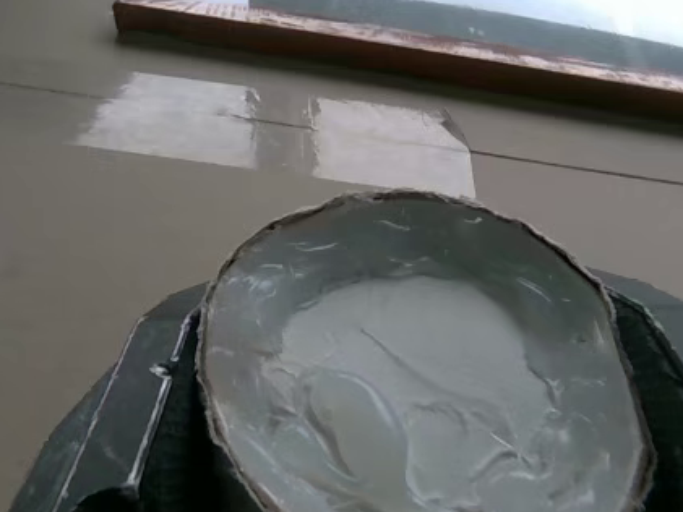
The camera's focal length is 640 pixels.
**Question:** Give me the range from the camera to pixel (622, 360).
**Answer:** 7.4 centimeters

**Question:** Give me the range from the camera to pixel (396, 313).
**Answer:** 8.1 centimeters

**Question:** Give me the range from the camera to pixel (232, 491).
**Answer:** 6.7 centimeters

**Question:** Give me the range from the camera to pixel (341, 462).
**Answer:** 6.8 centimeters

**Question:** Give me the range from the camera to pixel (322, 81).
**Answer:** 28.2 centimeters

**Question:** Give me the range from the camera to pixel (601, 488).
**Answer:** 6.7 centimeters

